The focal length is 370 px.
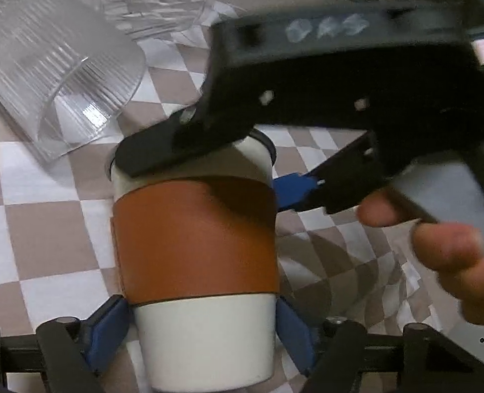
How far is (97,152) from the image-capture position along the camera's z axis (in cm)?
20.0

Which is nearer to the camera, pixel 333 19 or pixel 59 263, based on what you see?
pixel 333 19

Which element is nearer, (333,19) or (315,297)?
(333,19)

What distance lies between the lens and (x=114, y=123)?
0.219 metres

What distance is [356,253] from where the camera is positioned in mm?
298

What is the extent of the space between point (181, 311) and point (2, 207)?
0.337 ft

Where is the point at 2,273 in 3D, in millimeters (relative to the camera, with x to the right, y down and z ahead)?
(-104, 33, 136)

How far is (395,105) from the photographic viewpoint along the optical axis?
0.349 ft

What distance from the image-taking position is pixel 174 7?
24.6 centimetres

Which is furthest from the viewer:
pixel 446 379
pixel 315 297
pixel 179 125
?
pixel 315 297

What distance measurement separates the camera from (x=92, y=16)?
0.543 ft

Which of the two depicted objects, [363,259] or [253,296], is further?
[363,259]

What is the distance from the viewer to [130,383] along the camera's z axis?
0.482 feet

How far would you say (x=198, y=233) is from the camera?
0.125 meters

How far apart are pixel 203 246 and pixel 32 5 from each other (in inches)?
5.71

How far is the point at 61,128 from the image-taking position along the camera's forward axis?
7.55 inches

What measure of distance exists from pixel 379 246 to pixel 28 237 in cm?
28.9

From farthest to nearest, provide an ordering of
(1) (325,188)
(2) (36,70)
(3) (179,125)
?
(1) (325,188), (2) (36,70), (3) (179,125)

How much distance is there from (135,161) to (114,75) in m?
0.090

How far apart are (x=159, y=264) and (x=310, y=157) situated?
23.1 cm

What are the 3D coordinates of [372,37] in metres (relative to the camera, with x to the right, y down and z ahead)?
(0.031, -0.037, 0.077)

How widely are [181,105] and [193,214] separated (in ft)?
0.521

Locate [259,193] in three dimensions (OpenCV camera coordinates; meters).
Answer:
(0.007, -0.001, 0.139)
